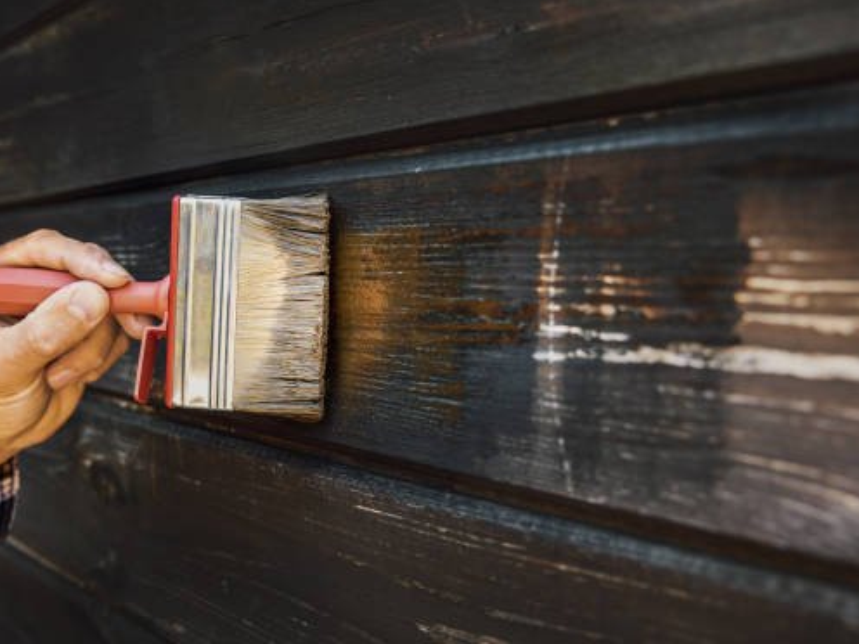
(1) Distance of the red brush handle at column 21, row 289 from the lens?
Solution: 62.2 centimeters.
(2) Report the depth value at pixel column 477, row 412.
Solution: 55.0 centimeters.
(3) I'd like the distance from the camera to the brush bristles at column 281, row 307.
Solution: 59.0 centimeters.
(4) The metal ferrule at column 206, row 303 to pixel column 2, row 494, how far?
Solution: 27.6 centimeters.
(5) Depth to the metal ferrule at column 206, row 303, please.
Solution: 57.4 centimeters.
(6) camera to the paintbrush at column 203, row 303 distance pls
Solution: 57.3 centimeters.
